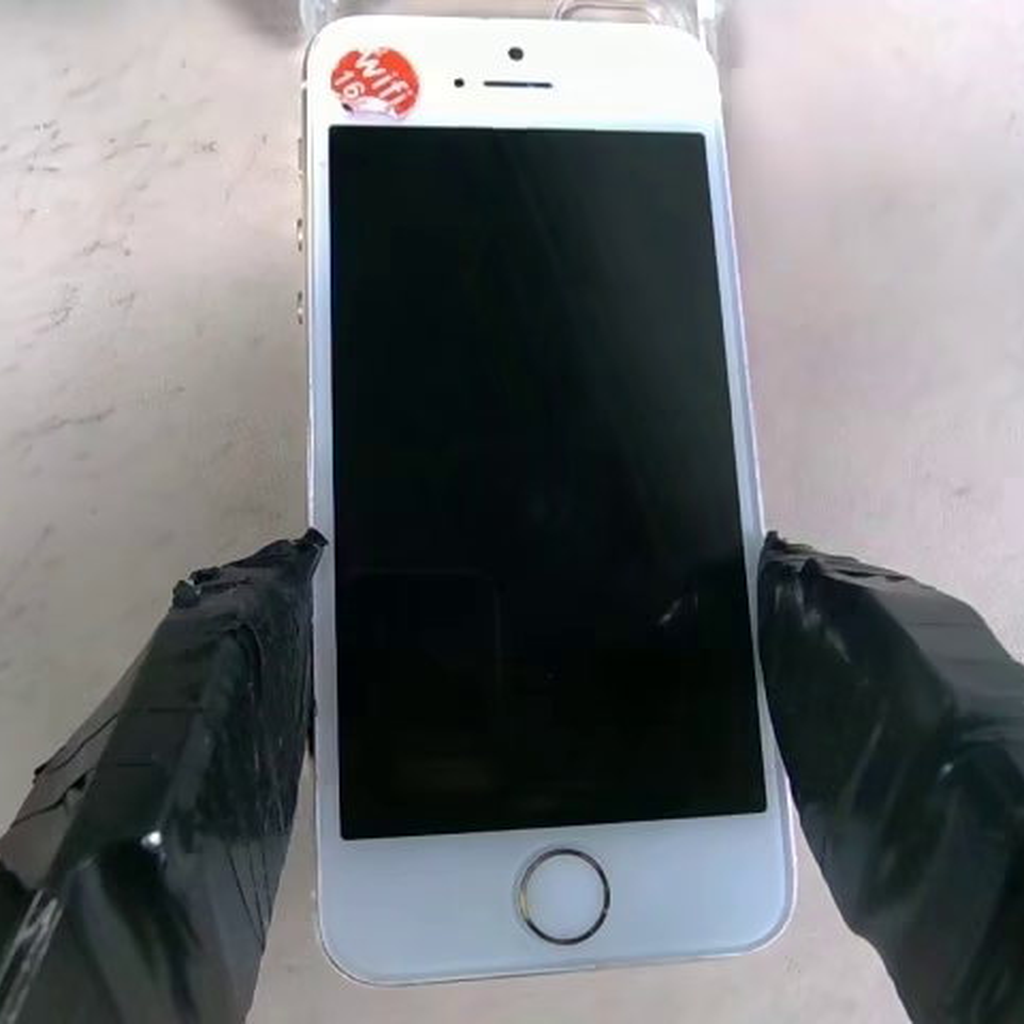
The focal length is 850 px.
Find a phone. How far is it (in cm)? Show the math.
Pixel: (534, 491)
Opposite edges: (307, 496), (757, 482)
Apparent size = sqrt((757 - 307)^2 + (496 - 482)^2) = 450 px
True size: about 5.4 cm
Depth = focal length * true size / apparent size = 850 * 5.4 / 450 = 10.2 cm
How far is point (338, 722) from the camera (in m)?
0.094
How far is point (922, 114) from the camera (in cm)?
12.5
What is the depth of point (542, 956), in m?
0.091
